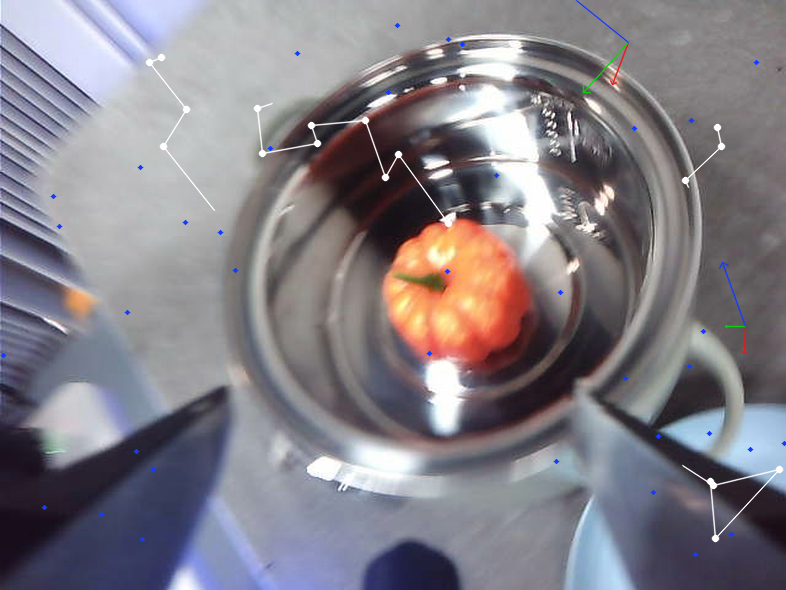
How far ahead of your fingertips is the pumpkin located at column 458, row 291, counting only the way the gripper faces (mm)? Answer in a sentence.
I'd say 154 mm.

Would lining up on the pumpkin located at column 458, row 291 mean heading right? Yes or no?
Yes

